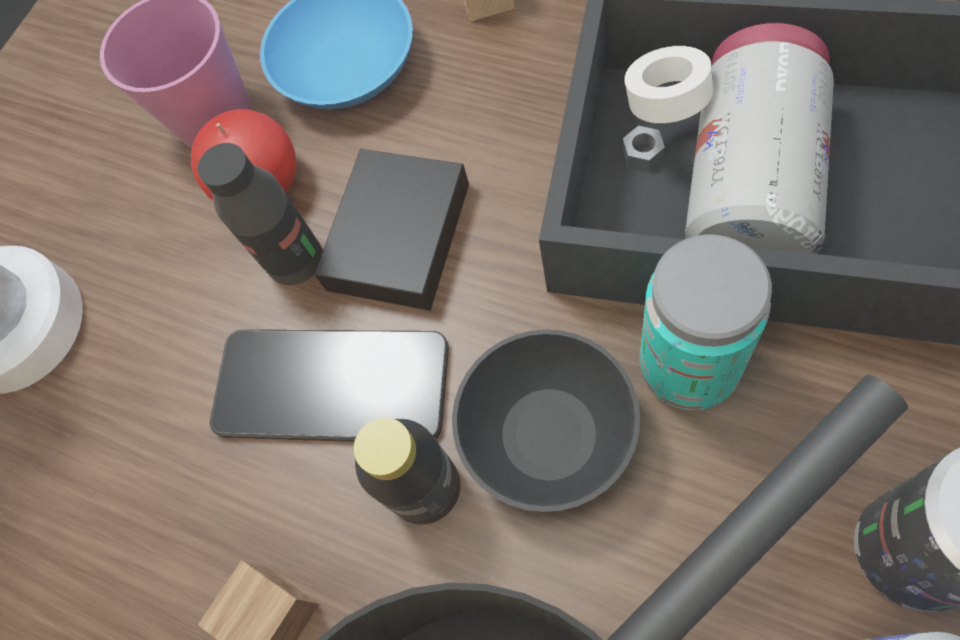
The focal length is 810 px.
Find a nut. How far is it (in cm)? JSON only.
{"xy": [646, 139], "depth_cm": 57.8}
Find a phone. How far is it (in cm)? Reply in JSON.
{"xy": [327, 382], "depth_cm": 54.2}
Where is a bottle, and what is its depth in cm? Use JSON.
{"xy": [260, 214], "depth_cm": 50.3}
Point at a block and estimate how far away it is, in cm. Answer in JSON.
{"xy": [258, 607], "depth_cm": 45.8}
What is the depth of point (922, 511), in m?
0.36
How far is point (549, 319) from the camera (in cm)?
54.5
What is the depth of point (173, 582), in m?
0.51
